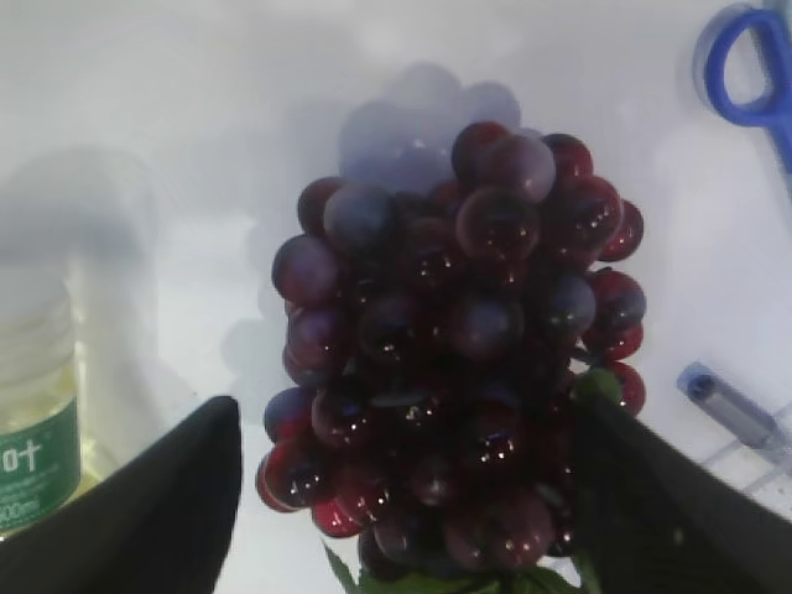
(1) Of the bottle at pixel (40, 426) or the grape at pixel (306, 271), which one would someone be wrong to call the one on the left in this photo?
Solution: the grape
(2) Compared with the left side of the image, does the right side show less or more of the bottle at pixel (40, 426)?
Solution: less
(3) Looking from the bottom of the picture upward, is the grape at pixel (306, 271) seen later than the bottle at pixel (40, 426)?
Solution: yes
